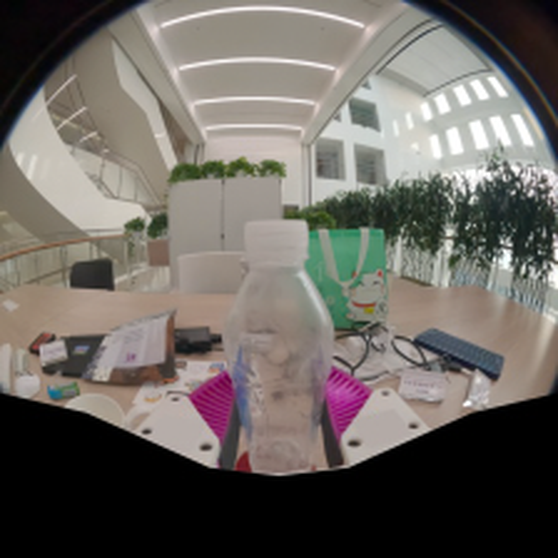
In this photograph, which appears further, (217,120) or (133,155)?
(217,120)

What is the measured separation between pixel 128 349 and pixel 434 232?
302.0cm

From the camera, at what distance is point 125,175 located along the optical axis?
13.127 ft

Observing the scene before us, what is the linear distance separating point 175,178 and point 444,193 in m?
3.575

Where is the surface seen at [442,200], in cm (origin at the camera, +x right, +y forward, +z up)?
(199.1, 198.0, 95.1)

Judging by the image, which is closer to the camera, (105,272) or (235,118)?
(105,272)

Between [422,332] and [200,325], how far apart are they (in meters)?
0.592

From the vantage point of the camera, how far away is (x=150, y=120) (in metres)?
3.673

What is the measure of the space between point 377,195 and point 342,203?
1.082 meters

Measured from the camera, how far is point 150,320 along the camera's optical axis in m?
0.459

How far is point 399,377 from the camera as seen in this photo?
0.320 m

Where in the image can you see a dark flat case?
(459, 352)

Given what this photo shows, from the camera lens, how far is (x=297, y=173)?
6.792m

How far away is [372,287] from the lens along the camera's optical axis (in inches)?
19.87

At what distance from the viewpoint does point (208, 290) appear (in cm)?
92.5

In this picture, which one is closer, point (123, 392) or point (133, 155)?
point (123, 392)

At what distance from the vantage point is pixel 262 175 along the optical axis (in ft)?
9.298

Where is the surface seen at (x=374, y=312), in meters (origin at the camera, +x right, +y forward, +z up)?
(0.237, 0.507, -0.088)

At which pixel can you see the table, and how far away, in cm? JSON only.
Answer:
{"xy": [100, 312], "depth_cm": 56.1}

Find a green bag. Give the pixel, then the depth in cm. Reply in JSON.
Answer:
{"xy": [349, 270], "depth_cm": 51.4}
